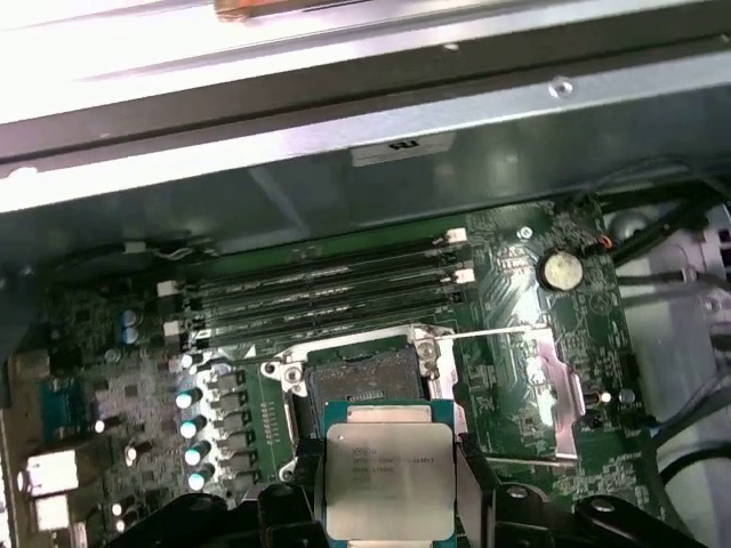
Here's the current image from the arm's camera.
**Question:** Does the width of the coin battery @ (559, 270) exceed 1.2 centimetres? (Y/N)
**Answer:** Y

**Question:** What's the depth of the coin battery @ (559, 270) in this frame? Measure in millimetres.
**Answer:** 235 millimetres

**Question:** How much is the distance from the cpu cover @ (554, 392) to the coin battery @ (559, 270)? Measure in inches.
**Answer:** 2.5 inches

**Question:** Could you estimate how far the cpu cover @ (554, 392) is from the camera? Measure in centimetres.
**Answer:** 23.7 centimetres

